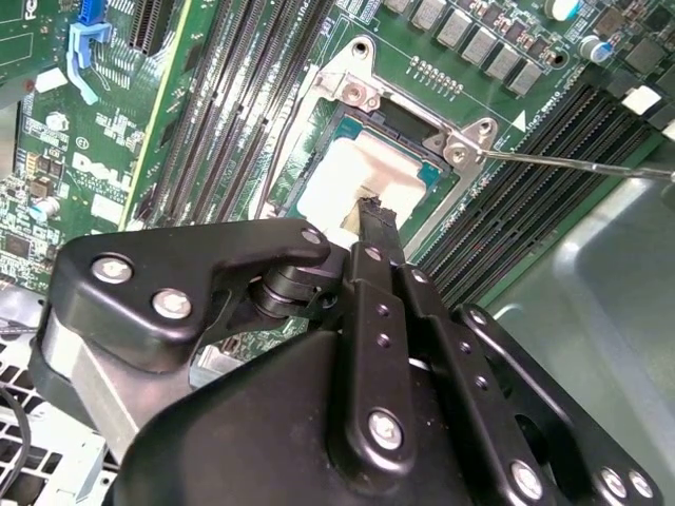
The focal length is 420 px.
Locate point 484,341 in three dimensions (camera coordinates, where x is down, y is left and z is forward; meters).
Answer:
(0.024, -0.040, 0.111)

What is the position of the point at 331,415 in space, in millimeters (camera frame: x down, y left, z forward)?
(27, 1, 68)

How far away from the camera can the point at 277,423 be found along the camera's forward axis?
63 mm

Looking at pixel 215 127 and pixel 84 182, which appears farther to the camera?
pixel 84 182

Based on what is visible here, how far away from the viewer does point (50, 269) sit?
0.21 metres

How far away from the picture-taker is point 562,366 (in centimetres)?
16.2

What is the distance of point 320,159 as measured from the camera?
168 mm

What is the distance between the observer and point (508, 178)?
169 mm

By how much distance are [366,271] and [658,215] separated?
12.3 centimetres

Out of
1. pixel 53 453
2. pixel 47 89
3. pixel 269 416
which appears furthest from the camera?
pixel 53 453

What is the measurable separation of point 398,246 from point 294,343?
0.243ft

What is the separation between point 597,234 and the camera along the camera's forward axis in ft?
0.58

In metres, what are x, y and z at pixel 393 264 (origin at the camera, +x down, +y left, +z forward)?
(0.005, -0.018, 0.133)

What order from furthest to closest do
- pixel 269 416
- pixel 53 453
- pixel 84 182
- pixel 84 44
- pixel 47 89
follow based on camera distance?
1. pixel 53 453
2. pixel 84 182
3. pixel 47 89
4. pixel 84 44
5. pixel 269 416

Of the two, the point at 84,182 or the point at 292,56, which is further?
the point at 84,182

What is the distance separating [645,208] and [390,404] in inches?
6.01

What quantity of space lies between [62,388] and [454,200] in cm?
15.1

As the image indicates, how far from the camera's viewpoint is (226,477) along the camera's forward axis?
52mm

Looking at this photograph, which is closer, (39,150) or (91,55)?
(91,55)

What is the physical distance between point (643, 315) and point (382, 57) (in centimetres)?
12.9

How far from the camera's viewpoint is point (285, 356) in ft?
0.25

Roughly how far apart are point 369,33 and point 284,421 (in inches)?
5.11

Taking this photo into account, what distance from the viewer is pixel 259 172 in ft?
0.57
